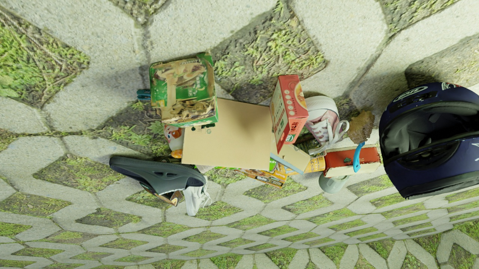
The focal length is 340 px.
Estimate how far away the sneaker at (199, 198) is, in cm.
116.1
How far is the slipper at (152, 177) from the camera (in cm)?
92.6
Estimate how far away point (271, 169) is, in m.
0.900
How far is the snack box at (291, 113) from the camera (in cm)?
71.4
